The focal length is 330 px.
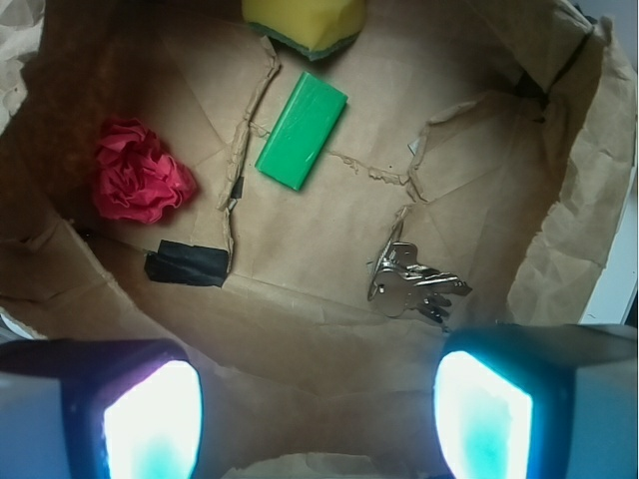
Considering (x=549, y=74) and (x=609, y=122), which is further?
(x=549, y=74)

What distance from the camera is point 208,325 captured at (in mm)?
192

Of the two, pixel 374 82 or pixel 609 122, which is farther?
pixel 374 82

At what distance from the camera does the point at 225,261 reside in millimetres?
212

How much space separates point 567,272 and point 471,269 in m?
0.106

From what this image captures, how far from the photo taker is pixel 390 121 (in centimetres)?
19.4

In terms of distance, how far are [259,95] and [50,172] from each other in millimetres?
130

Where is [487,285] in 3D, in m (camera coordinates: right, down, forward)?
(0.111, 0.025, 0.195)

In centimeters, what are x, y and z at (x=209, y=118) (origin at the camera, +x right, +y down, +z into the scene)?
(-5.8, -7.7, 19.9)

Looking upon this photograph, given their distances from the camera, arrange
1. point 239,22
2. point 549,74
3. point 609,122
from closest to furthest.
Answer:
1. point 609,122
2. point 549,74
3. point 239,22

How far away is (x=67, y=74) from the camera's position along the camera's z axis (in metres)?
0.167

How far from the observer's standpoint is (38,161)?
16.9 centimetres

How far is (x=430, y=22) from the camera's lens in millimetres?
174

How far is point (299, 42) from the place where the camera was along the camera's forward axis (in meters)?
0.163

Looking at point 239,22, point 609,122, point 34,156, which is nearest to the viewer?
point 609,122

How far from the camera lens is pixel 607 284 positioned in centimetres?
20.1

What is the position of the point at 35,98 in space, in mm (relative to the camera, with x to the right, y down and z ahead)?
(-137, -75, 154)

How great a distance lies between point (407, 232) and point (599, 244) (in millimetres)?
113

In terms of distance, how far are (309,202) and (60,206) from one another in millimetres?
151

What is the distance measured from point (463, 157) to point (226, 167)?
0.143m

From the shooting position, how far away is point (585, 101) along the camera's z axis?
94mm

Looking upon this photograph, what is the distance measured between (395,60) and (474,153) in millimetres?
71

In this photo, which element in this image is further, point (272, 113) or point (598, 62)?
point (272, 113)
